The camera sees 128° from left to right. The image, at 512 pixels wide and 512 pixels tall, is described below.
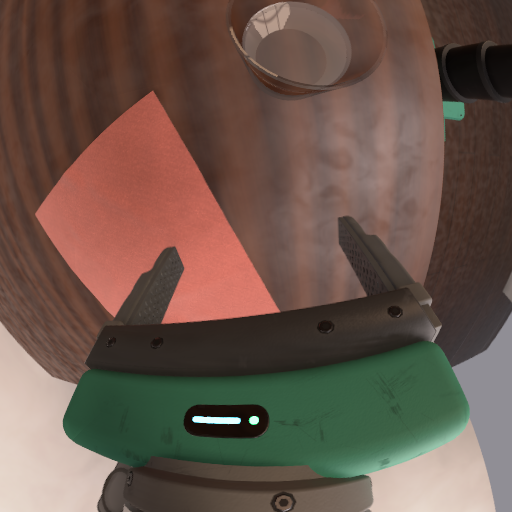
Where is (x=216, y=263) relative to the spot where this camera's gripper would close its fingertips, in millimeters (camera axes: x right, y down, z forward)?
(-42, 16, 89)

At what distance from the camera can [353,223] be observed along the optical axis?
0.420 ft

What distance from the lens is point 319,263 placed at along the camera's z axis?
0.239 metres

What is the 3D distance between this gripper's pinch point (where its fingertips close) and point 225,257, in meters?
0.091

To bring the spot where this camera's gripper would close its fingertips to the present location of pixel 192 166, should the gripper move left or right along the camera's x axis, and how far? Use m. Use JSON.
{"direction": "left", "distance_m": 0.056}

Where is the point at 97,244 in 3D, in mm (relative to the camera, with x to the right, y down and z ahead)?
(-190, -14, 231)

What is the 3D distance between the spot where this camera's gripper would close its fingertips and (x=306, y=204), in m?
0.080

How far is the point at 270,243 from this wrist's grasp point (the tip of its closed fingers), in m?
0.077

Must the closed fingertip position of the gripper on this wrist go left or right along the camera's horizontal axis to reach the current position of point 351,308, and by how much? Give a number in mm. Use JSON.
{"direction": "right", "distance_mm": 27}

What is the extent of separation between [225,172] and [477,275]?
6.477 ft

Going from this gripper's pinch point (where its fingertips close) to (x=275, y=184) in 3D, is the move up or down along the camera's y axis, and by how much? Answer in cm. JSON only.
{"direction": "up", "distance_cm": 5.5}

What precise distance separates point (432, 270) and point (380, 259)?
1.482m

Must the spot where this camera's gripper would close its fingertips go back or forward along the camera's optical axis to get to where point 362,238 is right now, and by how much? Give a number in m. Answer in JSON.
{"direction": "back", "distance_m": 0.041}

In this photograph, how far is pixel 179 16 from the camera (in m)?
0.110

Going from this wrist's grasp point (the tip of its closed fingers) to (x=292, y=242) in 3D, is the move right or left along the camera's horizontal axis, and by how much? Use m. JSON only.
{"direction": "right", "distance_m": 0.036}

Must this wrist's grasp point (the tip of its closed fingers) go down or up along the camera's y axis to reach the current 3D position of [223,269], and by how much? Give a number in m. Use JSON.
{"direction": "down", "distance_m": 0.022}

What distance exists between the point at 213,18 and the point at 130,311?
225 millimetres

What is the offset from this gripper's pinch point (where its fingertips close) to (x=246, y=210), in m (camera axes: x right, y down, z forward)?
(-0.009, -0.034, 0.057)

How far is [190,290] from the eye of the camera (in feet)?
0.858

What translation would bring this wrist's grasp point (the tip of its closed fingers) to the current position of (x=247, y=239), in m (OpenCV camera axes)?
(-0.008, -0.008, 0.073)
